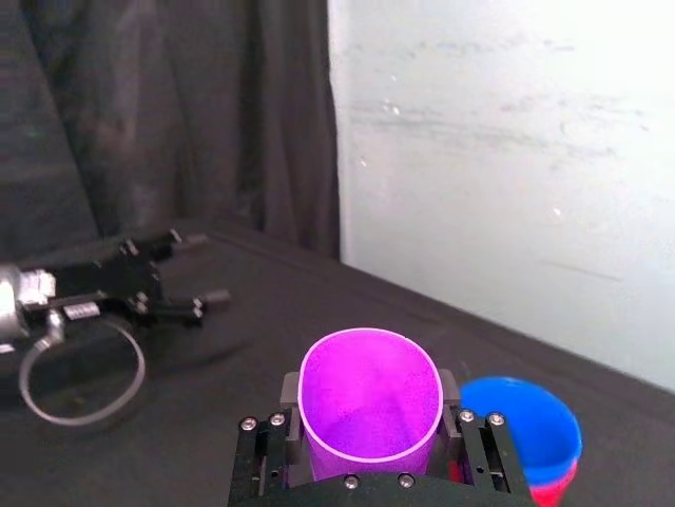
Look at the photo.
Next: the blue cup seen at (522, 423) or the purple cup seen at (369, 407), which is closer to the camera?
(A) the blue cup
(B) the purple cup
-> B
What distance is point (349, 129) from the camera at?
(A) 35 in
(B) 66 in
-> A
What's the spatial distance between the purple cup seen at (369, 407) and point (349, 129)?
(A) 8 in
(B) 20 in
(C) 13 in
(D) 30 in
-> D
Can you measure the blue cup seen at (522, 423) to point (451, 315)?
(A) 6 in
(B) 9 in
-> B
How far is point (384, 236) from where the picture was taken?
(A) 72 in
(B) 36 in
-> B
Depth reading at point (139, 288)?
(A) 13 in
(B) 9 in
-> A
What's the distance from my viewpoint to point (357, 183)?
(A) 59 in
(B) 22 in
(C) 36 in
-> C
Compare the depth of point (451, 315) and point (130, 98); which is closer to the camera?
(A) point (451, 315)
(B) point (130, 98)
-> A
